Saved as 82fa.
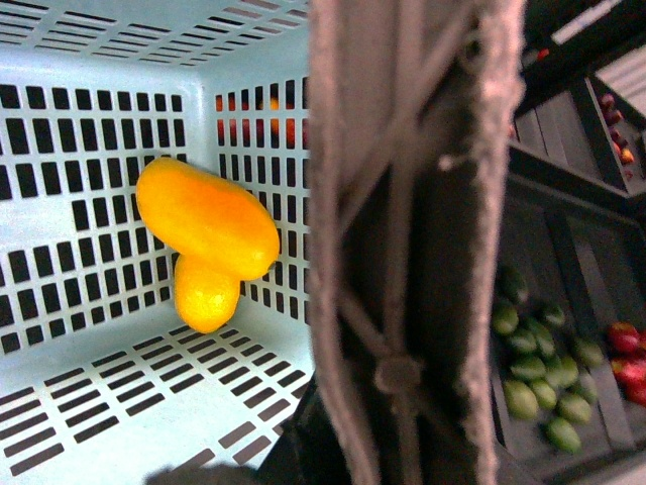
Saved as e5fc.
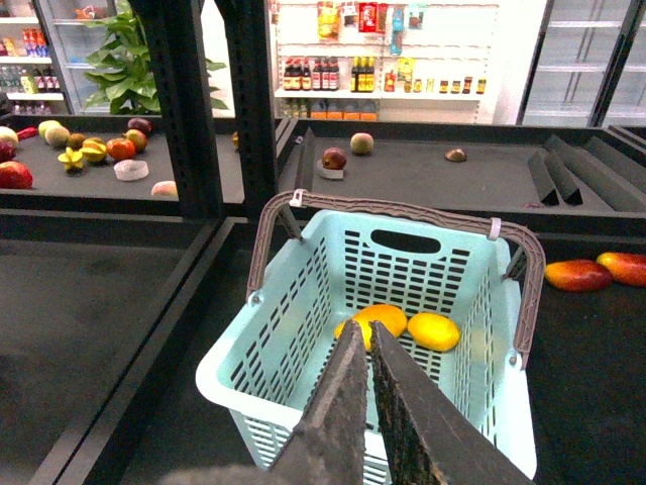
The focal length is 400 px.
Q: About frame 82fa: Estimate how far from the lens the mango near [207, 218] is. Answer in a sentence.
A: Measured from the camera, the mango near [207, 218] is 27.5 centimeters away.
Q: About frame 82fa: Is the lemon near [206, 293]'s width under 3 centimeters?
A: No
